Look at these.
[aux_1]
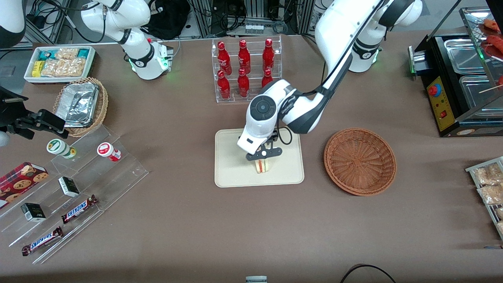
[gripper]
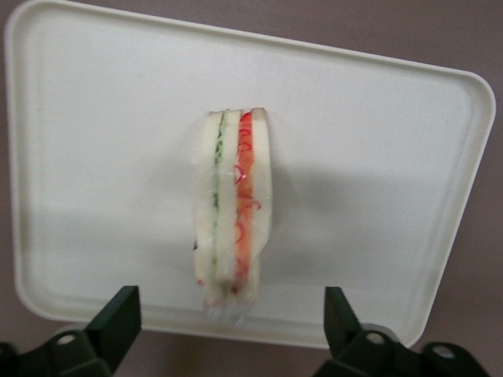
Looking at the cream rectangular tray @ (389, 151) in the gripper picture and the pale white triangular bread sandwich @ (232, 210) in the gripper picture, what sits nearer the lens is the pale white triangular bread sandwich.
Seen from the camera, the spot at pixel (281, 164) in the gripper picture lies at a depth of 274 millimetres.
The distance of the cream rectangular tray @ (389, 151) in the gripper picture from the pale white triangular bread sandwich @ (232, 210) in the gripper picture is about 155 millimetres.
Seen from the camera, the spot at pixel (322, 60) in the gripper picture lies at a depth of 252 millimetres.
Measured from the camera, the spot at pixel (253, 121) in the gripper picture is 236 millimetres away.
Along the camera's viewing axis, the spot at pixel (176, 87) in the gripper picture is 258 millimetres out.
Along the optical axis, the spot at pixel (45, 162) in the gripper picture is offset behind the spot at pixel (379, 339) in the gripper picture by 171 millimetres.
